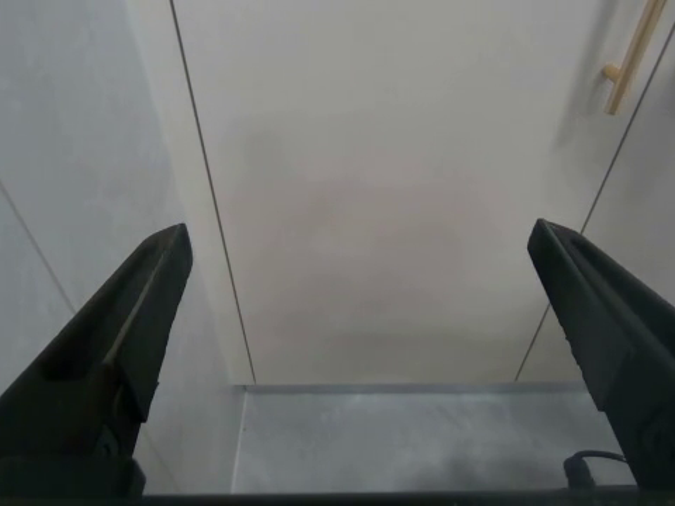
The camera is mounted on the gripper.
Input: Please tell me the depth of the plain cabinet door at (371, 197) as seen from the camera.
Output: Roughly 459 mm
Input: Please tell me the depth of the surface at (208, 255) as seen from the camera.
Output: Roughly 508 mm
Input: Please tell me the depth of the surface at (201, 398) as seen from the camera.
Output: Roughly 532 mm
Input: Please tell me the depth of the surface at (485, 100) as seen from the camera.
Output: Roughly 391 mm
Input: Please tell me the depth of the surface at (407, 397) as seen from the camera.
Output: Roughly 806 mm
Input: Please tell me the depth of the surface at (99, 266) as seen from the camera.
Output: Roughly 273 mm
